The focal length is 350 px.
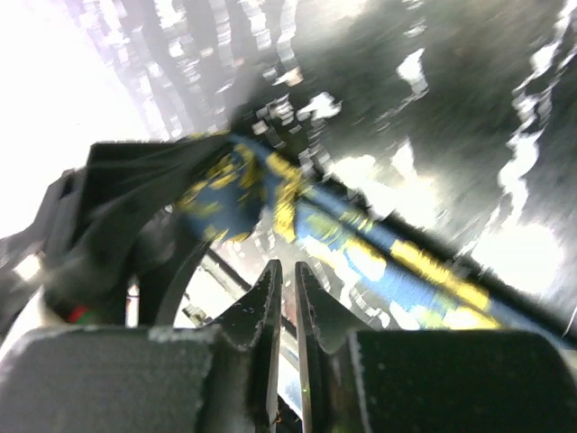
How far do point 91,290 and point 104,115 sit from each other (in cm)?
39.6

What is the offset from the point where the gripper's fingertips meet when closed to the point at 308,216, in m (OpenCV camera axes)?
(0.011, -0.021, 0.040)

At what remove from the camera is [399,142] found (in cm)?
12.7

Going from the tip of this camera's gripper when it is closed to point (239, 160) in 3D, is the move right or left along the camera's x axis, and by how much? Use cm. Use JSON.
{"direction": "left", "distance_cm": 2.9}

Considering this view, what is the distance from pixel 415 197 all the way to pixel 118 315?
142 mm

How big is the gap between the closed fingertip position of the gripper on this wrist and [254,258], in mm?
202

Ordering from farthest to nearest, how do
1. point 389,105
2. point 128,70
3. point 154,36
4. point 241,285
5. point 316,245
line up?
point 241,285 → point 128,70 → point 154,36 → point 316,245 → point 389,105

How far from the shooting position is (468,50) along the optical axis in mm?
92

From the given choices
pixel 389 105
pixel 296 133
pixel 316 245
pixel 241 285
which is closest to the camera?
pixel 389 105

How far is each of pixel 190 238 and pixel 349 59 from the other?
13.8 centimetres

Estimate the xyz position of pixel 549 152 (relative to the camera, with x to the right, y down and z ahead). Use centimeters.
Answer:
(6.8, -1.8, 9.2)

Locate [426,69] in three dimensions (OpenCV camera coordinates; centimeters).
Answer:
(4.0, -4.5, 10.3)

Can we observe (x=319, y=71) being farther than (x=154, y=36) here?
No

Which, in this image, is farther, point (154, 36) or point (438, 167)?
point (154, 36)

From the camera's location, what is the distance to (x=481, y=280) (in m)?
0.138

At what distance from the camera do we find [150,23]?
21.4 cm

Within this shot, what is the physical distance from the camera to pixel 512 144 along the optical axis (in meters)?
0.098

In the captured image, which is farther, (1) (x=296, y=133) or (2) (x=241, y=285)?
(2) (x=241, y=285)

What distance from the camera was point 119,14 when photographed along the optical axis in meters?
0.238

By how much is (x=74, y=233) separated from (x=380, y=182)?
132mm

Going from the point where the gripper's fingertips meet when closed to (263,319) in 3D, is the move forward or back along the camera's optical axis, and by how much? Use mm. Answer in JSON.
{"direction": "back", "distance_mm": 62}

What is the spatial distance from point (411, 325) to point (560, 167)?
0.130m

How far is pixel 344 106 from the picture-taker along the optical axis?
0.136m

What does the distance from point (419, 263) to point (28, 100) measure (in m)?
0.782

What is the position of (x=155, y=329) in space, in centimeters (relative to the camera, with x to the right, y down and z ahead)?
(-1.3, 1.1, 3.4)

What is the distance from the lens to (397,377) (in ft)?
0.102

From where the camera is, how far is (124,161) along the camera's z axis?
0.206m
